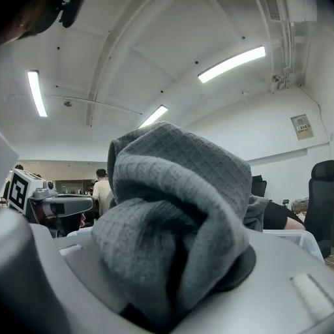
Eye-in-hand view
the spot at x=258, y=111-the spot at x=150, y=102 closer to camera ... The spot at x=258, y=111.
the spot at x=271, y=173-the spot at x=96, y=117 closer to camera ... The spot at x=271, y=173.
the spot at x=270, y=191-the spot at x=242, y=127 closer to camera ... The spot at x=270, y=191.
the spot at x=207, y=104 observed depth ... 7.7 feet.
true distance the spot at x=96, y=117 to the spot at x=207, y=104 ... 10.8 feet.
